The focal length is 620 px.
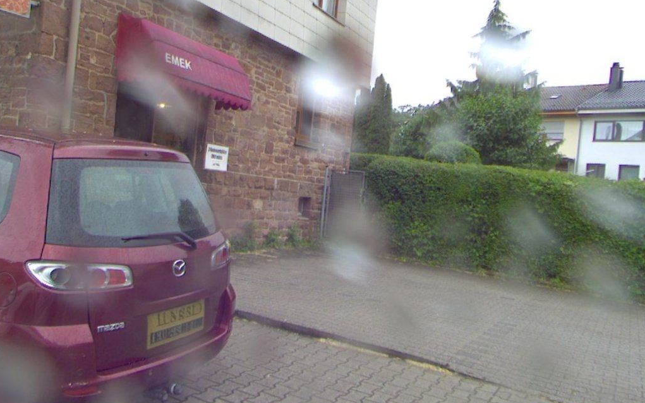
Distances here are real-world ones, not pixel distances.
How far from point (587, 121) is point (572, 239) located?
32.5m

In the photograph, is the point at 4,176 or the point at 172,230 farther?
the point at 172,230

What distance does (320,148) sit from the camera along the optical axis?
46.0ft

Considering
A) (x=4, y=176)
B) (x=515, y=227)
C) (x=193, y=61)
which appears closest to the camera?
(x=4, y=176)

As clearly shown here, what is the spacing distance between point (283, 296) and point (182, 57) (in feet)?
11.7

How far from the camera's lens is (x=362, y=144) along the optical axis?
4015 cm

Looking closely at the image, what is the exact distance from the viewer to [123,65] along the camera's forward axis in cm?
826

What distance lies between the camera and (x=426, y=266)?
12.7 metres

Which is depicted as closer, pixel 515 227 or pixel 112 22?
pixel 112 22

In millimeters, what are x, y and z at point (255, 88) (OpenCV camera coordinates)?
(-1251, -2010, 11515)

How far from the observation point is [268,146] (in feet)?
39.8

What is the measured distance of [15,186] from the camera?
9.43 ft

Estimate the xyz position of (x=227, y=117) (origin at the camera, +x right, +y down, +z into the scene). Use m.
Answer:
(-1.67, -1.41, 10.82)

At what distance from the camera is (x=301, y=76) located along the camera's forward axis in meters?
13.0

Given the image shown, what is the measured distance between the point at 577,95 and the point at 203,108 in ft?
132

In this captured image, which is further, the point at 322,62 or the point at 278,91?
the point at 322,62

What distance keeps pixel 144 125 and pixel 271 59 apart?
3.50 metres

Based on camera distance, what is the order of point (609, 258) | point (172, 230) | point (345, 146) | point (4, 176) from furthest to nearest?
1. point (345, 146)
2. point (609, 258)
3. point (172, 230)
4. point (4, 176)

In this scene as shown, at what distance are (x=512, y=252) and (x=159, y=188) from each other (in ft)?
31.4

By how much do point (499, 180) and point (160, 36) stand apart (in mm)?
7242

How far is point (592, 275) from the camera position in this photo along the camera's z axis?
11.6 meters

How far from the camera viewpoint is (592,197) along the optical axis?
11.7 m

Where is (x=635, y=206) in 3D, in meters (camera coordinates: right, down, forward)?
(5.61, 0.10, 11.45)
